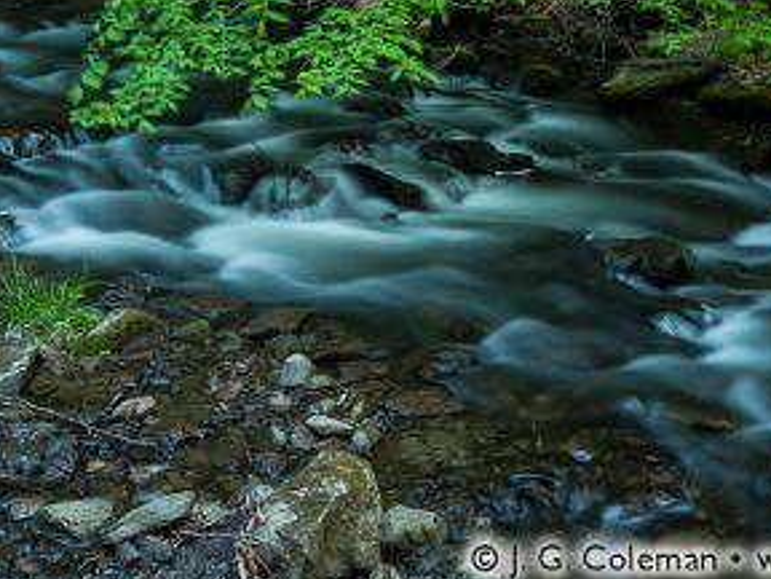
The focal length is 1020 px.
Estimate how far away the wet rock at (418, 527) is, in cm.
353.1
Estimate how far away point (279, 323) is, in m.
5.150
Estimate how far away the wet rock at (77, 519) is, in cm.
352.9
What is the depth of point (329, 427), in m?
4.160
